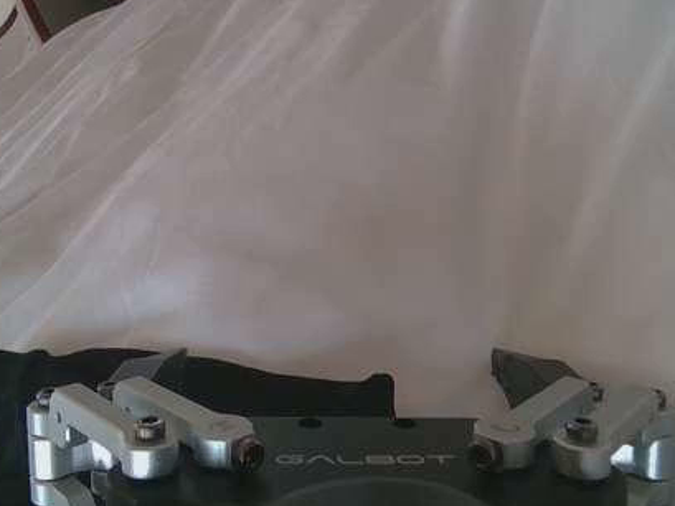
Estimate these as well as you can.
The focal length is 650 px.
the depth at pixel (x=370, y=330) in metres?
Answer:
0.209 m
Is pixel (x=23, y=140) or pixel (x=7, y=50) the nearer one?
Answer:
pixel (x=23, y=140)
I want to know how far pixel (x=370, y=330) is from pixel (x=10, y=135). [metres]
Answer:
0.655 m
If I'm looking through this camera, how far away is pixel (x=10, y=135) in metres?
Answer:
0.715 m
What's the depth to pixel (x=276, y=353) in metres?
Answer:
0.218 m
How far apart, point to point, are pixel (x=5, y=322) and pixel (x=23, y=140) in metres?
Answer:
0.397 m
